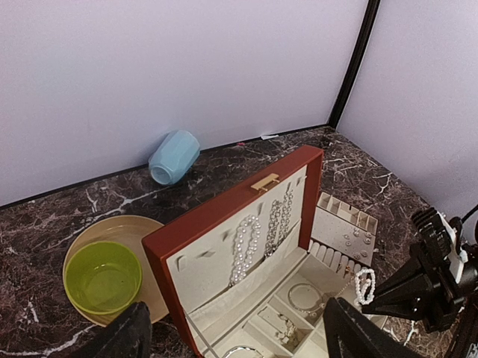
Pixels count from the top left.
Distance from the claw tips to the green bowl seen at <103, 274> is estimated at 32 cm.
The arm brings its fingertips to the case seen at <218, 317> by translating the gripper 2 cm to the left, 17 cm down and 12 cm forward.
The left/right displacement of the plate seen at <127, 230> relative to the tool tip is 18 cm to the left.
To be level with the plate seen at <127, 230>, the gripper must still advance 27 cm.
Relative to the end effector, the gold clasp seen at <269, 182> falls on the right.
